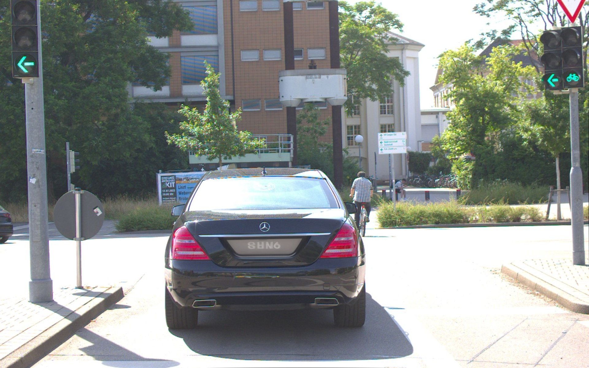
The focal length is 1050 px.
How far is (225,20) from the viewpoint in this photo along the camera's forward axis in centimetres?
7680

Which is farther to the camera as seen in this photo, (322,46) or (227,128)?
(322,46)

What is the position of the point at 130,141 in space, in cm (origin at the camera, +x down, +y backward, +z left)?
(-184, -5047, 776)

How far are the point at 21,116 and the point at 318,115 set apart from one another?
21.5 metres

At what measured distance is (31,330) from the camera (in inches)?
361

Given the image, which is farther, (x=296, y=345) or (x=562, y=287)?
(x=562, y=287)

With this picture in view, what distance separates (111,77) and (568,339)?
43.1m

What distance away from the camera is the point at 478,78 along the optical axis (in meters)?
72.9

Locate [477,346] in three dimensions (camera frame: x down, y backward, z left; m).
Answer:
(1.41, -8.97, -1.58)

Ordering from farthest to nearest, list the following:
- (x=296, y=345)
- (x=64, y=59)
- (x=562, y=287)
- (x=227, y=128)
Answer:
(x=64, y=59) > (x=227, y=128) > (x=562, y=287) > (x=296, y=345)

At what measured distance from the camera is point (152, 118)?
2026 inches

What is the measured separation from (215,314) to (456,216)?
28.5 metres

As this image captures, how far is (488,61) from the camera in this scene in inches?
2665

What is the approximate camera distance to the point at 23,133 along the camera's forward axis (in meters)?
48.5

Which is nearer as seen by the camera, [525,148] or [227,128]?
[227,128]

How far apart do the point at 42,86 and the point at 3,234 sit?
19.3 meters

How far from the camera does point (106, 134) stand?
58.1 metres

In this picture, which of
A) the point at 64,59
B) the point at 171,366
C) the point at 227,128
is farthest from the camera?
the point at 64,59

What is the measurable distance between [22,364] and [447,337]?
3.78 metres

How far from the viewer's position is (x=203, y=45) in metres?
76.9

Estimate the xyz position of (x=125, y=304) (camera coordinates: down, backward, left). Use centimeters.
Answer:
(140, -1199, 191)

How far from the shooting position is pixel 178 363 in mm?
8260

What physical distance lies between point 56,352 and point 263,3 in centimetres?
7072
